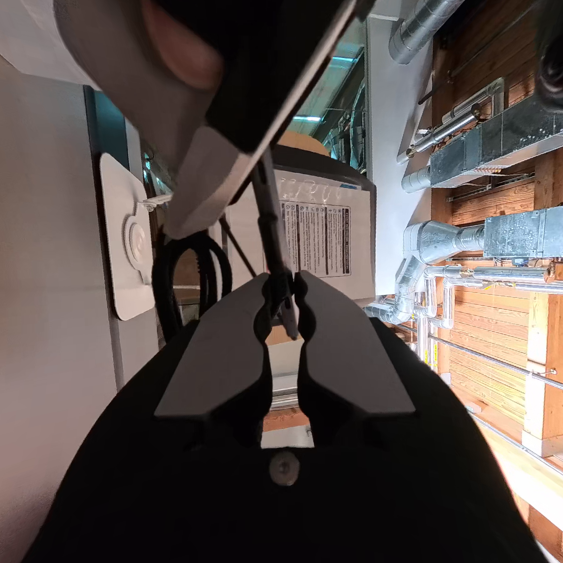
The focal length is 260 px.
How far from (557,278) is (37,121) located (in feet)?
8.48

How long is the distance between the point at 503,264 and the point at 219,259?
3.11 metres

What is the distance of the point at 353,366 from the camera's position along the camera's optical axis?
0.246ft

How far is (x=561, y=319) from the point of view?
1.90 meters

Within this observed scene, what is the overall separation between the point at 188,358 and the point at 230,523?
0.05 metres

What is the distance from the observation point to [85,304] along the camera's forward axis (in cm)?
28.2

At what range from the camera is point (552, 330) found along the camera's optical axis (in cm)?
188.9

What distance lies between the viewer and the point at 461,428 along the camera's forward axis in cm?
5.8

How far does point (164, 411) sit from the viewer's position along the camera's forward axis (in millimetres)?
64

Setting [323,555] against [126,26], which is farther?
[126,26]

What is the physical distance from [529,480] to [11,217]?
3015mm

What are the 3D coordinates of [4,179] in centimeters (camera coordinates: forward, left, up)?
(19.6, 20.2, 7.3)

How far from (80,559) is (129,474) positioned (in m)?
0.01

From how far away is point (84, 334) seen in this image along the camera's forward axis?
10.79 inches

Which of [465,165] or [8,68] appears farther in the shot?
[465,165]

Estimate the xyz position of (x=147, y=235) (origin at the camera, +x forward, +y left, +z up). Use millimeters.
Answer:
(471, 241, 81)

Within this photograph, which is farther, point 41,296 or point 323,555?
point 41,296

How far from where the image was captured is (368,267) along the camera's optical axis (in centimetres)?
49.9

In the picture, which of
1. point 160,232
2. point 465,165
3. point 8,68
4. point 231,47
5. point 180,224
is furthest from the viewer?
point 465,165

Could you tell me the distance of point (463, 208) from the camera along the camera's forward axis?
9.588 feet

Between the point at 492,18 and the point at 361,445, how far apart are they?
4058 millimetres

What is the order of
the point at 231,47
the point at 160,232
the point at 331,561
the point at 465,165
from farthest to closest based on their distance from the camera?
the point at 465,165 > the point at 160,232 > the point at 231,47 > the point at 331,561

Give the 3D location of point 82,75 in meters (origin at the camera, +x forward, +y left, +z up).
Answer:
(0.216, 0.159, 0.164)
